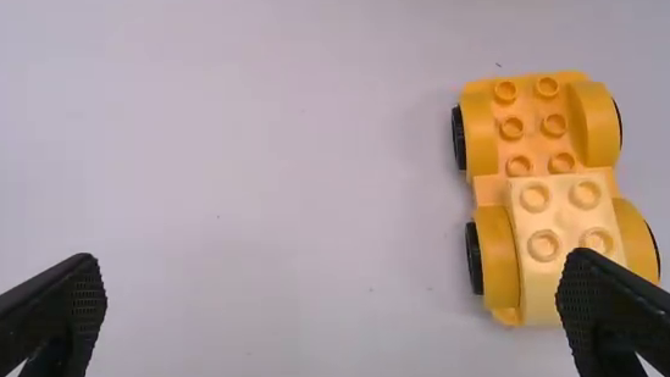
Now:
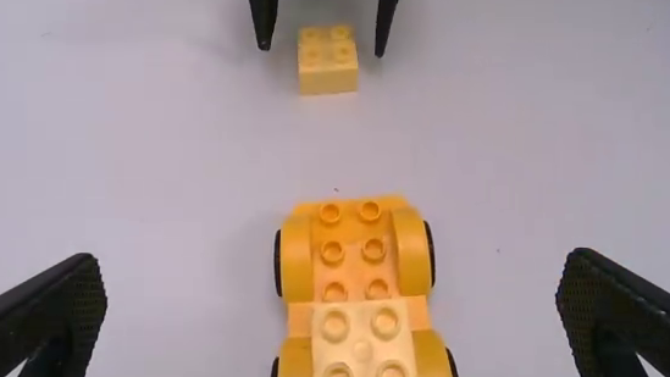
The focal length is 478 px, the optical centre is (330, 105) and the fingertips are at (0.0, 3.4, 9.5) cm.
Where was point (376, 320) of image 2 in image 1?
[577, 192]
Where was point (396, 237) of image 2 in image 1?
[582, 113]
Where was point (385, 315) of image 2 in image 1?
[584, 187]
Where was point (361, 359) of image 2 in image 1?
[565, 226]
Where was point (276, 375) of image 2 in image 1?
[475, 239]
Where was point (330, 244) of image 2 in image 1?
[510, 120]
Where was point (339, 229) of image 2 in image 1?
[517, 106]
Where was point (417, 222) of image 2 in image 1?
[606, 99]
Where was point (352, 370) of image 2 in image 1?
[559, 236]
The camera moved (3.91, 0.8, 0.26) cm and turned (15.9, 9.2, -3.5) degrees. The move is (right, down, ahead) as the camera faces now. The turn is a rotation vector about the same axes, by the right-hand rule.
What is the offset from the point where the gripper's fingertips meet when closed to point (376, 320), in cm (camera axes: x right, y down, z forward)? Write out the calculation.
In image 1: (577, 192)
Lens distortion: small
Without the rotation = (577, 192) rotated by (-15.9, -9.2, 3.5) degrees = (495, 343)
Shift in x = 495 - 376 = 119 px
Pixels from centre = 495 - 330 = 165 px
Depth = (focal length * move right - pixels from centre * move ahead) / shift = (478 * 3.91 - 165 * 0.26) / 119 = (1868.98 - 42.9) / 119 = 1826.08 / 119 = 15.3 cm
Right of the camera = (x - centre x) * depth / focal length = (376 - 330) * 15.3 / 478 = 1.5 cm
Down from the camera = (y - centre y) * depth / focal length = (320 - 105) * 15.3 / 478 = 6.9 cm
From the fingertips = (right, down, depth) - fingertips = (1.5, 6.9, 15.3) - (0.0, 3.4, 9.5) = (1.5, 3.5, 5.8) cm
Between the fingers? no
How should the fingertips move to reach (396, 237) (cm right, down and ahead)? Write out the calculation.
In image 1: (582, 113)
Lens distortion: small
Without the rotation = (582, 113) rotated by (-15.9, -9.2, 3.5) degrees = (495, 258)
Shift in x = 495 - 396 = 99 px
Pixels from centre = 495 - 330 = 165 px
Depth = (focal length * move right - pixels from centre * move ahead) / shift = (478 * 3.91 - 165 * 0.26) / 99 = (1868.98 - 42.9) / 99 = 1826.08 / 99 = 18.4 cm
Right of the camera = (x - centre x) * depth / focal length = (396 - 330) * 18.4 / 478 = 2.5 cm
Down from the camera = (y - centre y) * depth / focal length = (237 - 105) * 18.4 / 478 = 5.1 cm
From the fingertips = (right, down, depth) - fingertips = (2.5, 5.1, 18.4) - (0.0, 3.4, 9.5) = (2.5, 1.7, 8.9) cm
Between the fingers? no
